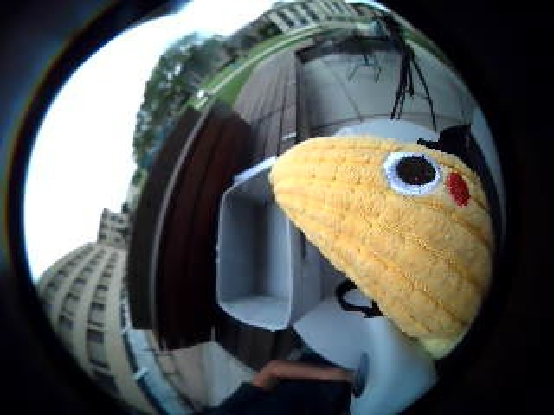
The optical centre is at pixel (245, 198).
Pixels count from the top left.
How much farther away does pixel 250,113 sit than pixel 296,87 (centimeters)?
38.8
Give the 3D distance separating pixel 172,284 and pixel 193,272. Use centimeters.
17.5
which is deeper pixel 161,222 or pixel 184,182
pixel 184,182
